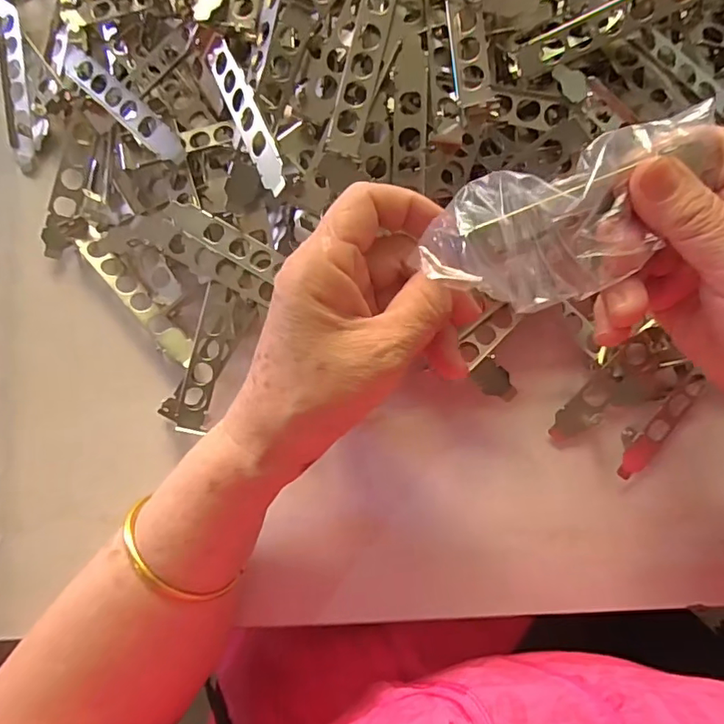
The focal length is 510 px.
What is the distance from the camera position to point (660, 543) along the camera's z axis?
12.23 inches

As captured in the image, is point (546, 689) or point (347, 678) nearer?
point (546, 689)

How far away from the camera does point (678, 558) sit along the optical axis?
30.9 centimetres

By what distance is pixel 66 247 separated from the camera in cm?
33.5

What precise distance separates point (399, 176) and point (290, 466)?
174 mm

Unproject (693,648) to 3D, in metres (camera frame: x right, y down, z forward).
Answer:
(0.235, 0.203, 0.364)

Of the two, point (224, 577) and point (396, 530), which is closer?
point (224, 577)

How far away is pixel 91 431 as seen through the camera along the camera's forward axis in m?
0.323

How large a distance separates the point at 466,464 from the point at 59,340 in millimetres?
274

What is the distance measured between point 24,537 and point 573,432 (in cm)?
34.5

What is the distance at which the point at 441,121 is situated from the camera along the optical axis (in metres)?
0.284

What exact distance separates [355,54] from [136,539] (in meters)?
0.276

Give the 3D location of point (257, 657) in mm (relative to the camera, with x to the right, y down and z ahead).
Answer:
(-71, 201, 349)

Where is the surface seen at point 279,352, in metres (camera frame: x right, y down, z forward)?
(-0.036, -0.004, 0.221)

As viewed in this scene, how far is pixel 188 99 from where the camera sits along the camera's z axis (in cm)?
33.0

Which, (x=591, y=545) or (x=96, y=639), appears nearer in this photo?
(x=96, y=639)

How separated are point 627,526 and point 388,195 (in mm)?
241

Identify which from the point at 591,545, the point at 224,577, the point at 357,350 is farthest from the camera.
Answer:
the point at 591,545

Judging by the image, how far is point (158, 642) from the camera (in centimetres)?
24.9

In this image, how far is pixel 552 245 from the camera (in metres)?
0.220

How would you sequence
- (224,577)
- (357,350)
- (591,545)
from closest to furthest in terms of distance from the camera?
(357,350), (224,577), (591,545)

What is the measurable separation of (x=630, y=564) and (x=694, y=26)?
324 millimetres

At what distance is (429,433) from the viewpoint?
0.323m
